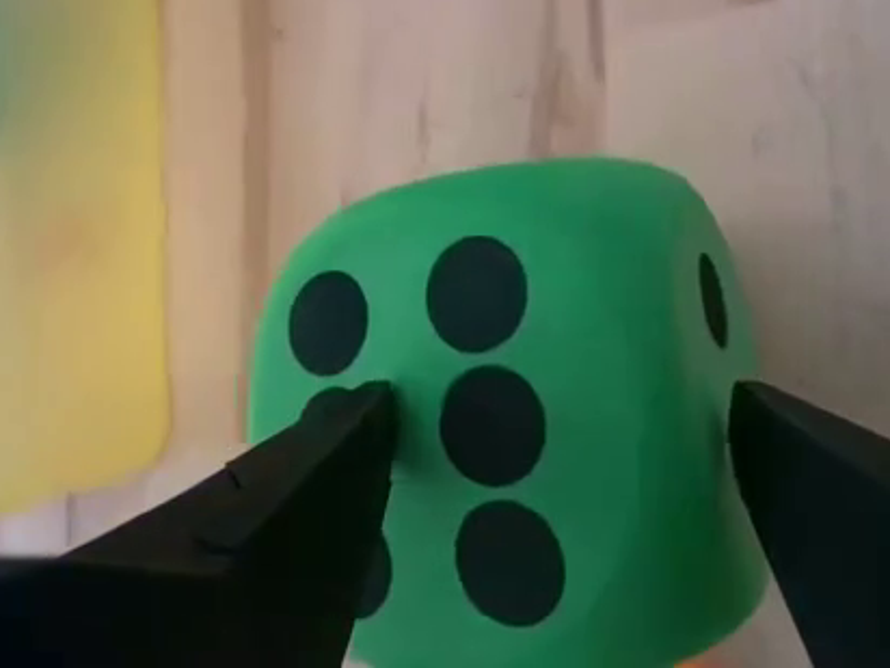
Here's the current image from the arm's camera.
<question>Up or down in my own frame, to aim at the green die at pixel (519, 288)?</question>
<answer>up</answer>
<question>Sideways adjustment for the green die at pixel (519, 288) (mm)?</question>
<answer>left: 8</answer>
